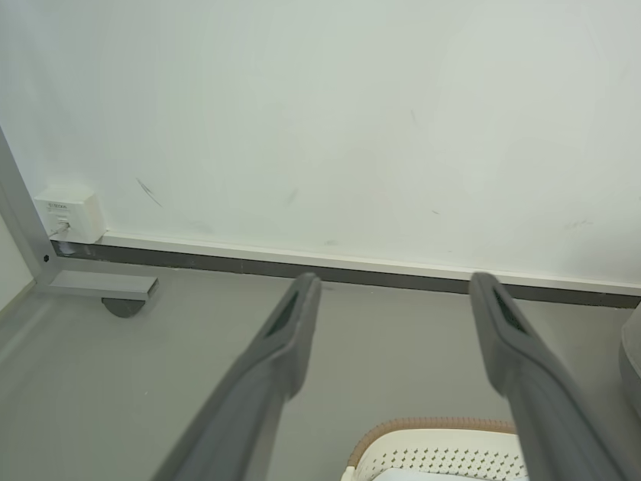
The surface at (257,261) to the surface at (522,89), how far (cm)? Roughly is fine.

61 cm

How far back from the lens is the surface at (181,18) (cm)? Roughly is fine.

60 cm

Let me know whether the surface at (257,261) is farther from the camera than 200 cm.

no

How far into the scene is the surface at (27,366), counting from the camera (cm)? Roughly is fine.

66 cm

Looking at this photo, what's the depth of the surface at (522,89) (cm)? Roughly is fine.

57 cm

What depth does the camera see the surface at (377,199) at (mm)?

720 mm

